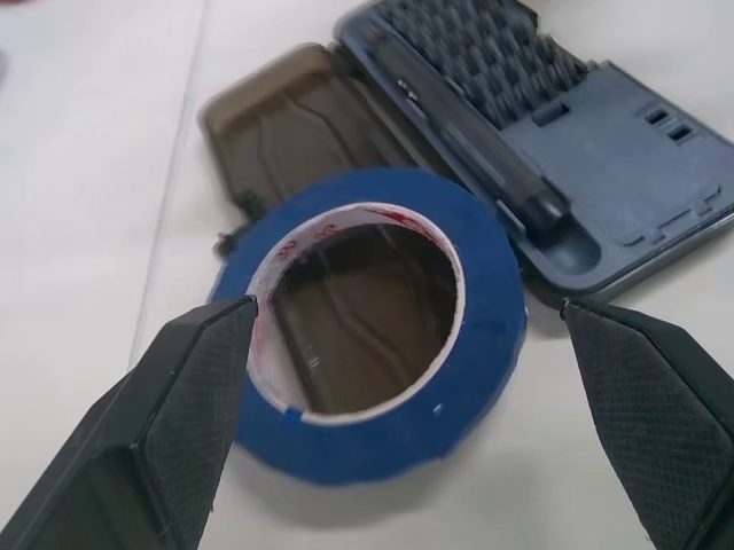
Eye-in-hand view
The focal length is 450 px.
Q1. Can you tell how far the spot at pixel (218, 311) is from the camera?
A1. About 8.4 cm

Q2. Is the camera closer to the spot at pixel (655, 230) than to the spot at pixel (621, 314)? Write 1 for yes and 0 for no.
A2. 0

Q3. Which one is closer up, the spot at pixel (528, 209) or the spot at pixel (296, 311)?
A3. The spot at pixel (528, 209)

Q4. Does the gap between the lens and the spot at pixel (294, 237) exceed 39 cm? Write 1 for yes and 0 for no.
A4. 0

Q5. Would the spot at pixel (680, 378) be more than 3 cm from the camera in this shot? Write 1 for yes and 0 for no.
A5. 1

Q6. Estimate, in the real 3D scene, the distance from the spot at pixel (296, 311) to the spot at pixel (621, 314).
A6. About 13.2 cm

